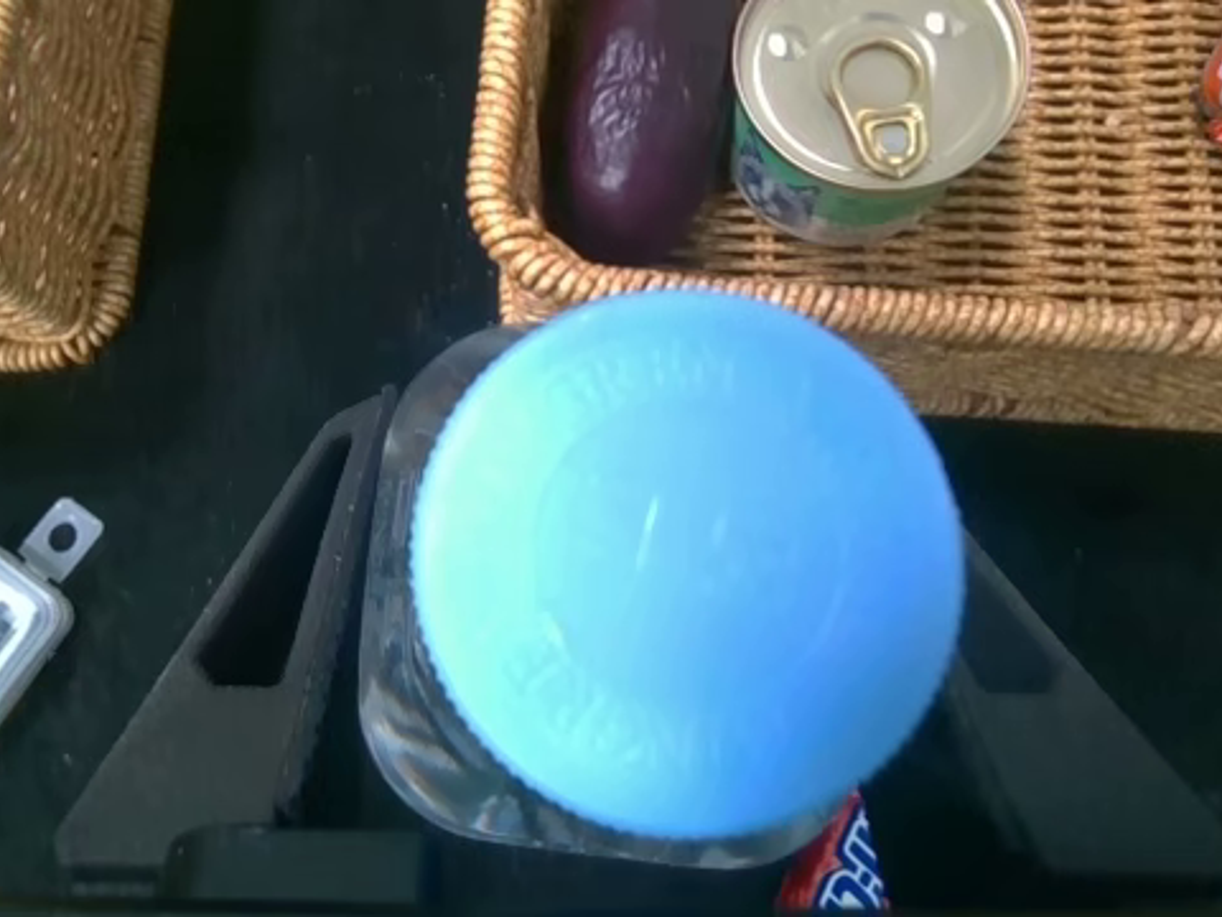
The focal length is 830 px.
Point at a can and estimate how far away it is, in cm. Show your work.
Pixel: (879, 80)
Endpoints: (737, 122), (1014, 122)
Size in pixels = 1014 − 737 = 277 px
True size ≈ 6.3 cm
Distance = focal length × true size / size in pixels = 830 × 6.3 / 277 = 18.9 cm
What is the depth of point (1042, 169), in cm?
22.6
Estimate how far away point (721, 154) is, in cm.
22.2
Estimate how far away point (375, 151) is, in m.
0.239
